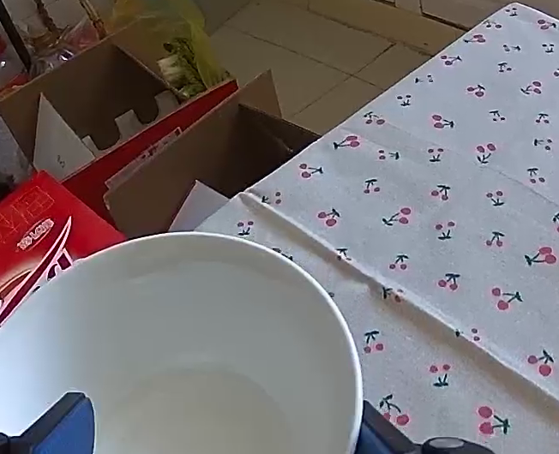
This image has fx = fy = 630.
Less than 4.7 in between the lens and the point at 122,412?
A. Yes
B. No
B
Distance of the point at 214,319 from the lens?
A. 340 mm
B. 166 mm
B
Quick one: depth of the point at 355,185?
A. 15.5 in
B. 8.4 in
A
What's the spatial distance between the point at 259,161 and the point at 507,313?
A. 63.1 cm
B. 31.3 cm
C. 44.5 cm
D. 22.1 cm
A
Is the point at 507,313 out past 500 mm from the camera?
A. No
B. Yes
A
